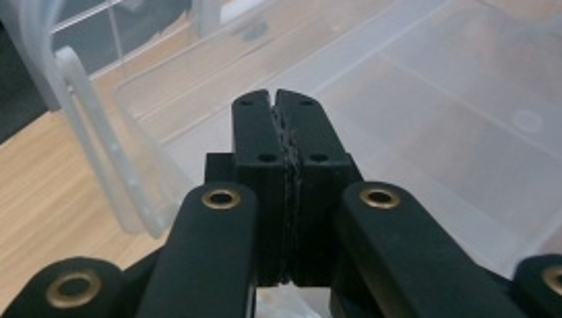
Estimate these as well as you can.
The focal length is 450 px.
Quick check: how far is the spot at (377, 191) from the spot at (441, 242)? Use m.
0.017 meters
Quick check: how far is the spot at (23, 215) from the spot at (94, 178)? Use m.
0.066 meters
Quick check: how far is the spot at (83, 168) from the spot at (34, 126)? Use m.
0.087 meters
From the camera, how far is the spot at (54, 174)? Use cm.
40.0 centimeters
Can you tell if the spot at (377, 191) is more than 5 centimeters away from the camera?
Yes
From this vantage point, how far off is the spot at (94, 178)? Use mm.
396 millimeters
